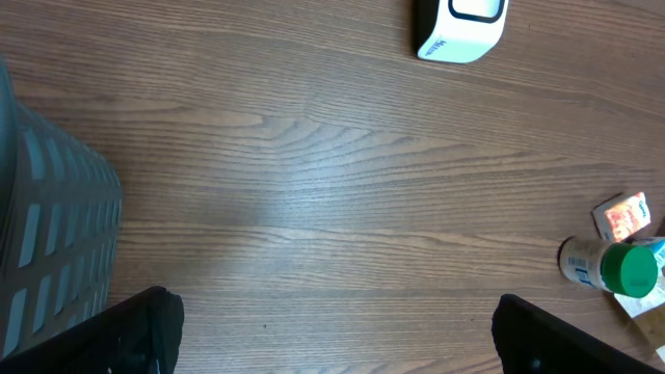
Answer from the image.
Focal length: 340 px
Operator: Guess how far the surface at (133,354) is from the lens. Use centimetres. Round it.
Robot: 8
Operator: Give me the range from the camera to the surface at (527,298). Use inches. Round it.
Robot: 19
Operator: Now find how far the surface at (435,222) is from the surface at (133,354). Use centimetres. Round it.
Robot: 40
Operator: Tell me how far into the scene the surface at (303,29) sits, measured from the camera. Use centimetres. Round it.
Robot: 39
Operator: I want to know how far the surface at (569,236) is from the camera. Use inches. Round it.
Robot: 20
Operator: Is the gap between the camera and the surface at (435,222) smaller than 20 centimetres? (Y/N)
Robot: N
